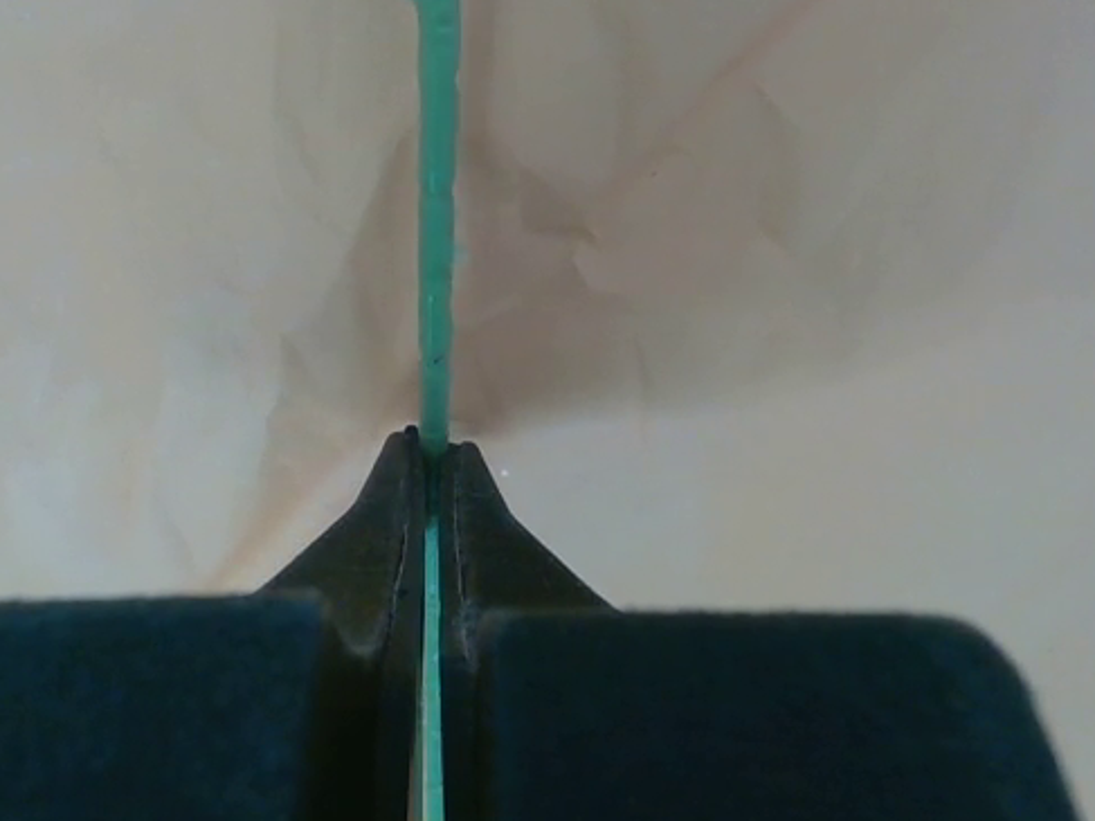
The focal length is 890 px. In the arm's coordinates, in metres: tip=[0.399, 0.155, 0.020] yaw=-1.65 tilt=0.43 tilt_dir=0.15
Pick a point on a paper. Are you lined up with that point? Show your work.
Paper: at (812, 298)
Going straight down, the gripper lands at: (441, 447)
Offset right in the picture ≈ 0.058 m
Offset up in the picture ≈ 0.030 m
Picture right, in the arm's axes = (cos(yaw), sin(yaw)) = (cos(-1.65), sin(-1.65)) = (-0.079, -0.997)
Picture up, in the arm's axes = (-sin(yaw), cos(yaw)) = (0.997, -0.079)
Move = offset right × picture right + offset up × picture up = 0.058 × (-0.079, -0.997) + 0.030 × (0.997, -0.079) = (0.025, -0.060) m
New position = tip + move = (0.399, 0.155) + (0.025, -0.060) = (0.424, 0.095) m
Distance to move = √(0.025² + (-0.060)²) = 0.065 m
Lined up (within 0.02 m)? 0.065 ≥ 0.02, so no
